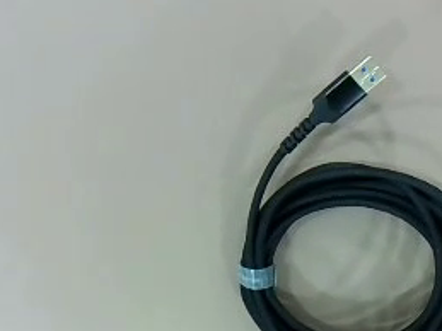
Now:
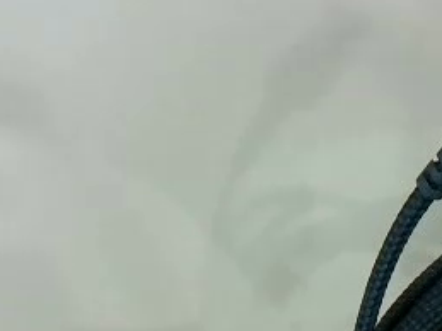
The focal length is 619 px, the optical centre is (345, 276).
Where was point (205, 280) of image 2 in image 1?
out of view
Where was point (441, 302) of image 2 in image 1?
moved
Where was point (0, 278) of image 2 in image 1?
out of view
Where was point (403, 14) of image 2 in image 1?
out of view
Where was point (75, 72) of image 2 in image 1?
out of view
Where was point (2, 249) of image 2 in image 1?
out of view
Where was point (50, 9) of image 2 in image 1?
out of view
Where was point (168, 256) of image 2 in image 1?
out of view
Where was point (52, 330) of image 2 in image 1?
out of view
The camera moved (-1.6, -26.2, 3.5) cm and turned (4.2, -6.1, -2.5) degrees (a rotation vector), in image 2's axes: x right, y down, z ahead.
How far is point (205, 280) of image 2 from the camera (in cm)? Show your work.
Same point in image 1: out of view, so can't triangulate
Depth ≈ 19.7 cm
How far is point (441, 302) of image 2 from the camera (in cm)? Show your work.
Same point in image 1: it moved, so can't triangulate
Depth ≈ 13.3 cm
